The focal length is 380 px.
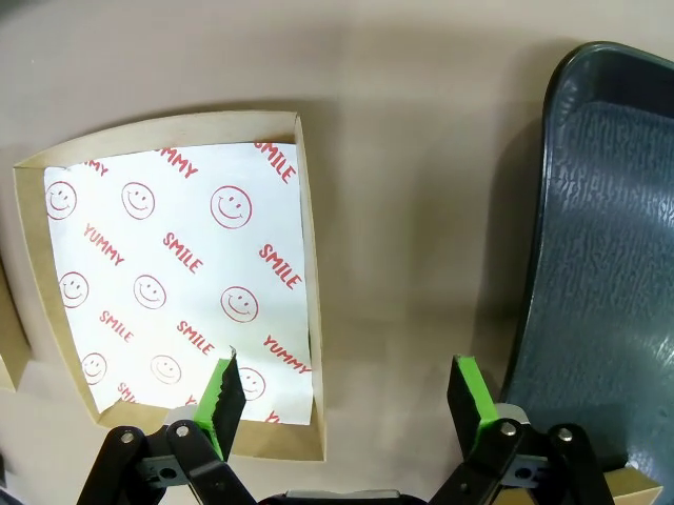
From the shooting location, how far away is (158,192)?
0.14 m

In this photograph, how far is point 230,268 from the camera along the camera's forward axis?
154 mm

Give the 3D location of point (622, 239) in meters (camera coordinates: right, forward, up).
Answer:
(0.123, 0.133, 0.010)

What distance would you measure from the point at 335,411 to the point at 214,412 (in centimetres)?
9.4

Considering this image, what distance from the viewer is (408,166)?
13.7 cm

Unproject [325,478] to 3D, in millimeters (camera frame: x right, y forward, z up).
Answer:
(-8, 206, -131)

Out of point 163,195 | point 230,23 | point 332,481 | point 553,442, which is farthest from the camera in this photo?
point 332,481

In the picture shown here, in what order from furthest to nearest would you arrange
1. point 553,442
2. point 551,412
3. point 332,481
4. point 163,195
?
point 332,481
point 551,412
point 163,195
point 553,442

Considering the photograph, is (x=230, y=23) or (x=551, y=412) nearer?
(x=230, y=23)

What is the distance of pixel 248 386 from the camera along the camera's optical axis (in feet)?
0.57

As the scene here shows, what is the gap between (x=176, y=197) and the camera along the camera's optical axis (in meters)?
0.14

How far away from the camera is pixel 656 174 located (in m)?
0.12

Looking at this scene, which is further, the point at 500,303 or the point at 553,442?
the point at 500,303

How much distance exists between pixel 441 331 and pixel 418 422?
0.06 metres

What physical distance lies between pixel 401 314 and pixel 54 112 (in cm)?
19.1

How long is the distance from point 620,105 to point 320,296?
15.0cm

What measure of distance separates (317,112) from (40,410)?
0.31 m

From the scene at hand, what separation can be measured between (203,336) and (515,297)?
5.55 inches

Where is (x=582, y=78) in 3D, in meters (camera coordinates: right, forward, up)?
(0.082, 0.100, 0.062)

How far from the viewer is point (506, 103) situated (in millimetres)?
124

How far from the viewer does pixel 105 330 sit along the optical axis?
6.71 inches

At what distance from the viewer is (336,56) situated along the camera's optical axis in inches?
4.90

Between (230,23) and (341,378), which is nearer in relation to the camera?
(230,23)
